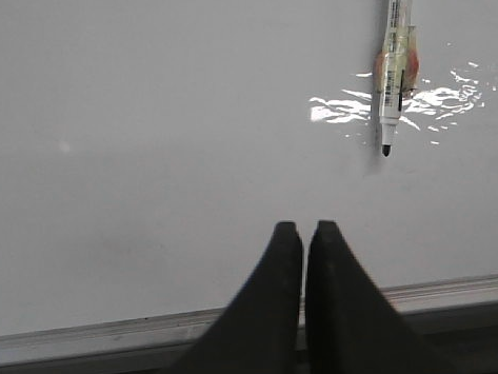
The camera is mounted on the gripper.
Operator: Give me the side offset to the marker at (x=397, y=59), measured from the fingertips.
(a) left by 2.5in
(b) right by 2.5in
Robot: b
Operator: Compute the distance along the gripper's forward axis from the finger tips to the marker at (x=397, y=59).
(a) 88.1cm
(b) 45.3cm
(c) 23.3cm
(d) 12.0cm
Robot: c
